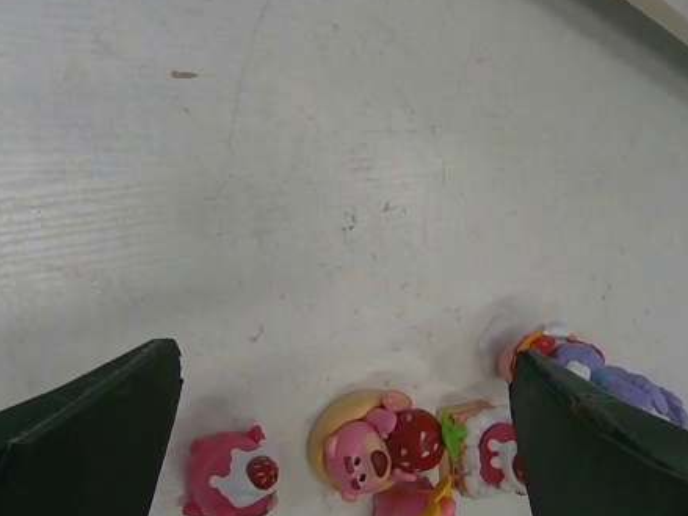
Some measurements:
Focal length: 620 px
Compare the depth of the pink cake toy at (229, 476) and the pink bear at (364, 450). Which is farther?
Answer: the pink bear
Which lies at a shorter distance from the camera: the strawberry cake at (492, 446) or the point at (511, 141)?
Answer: the strawberry cake at (492, 446)
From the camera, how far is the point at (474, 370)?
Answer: 0.376 m
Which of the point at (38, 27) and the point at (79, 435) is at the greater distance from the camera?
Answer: the point at (38, 27)
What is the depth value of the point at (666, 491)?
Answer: 0.070 m
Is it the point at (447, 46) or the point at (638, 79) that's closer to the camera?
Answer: the point at (447, 46)
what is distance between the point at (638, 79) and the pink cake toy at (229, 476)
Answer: 0.408 m
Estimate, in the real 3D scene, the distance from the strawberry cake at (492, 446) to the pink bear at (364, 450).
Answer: 0.078 m
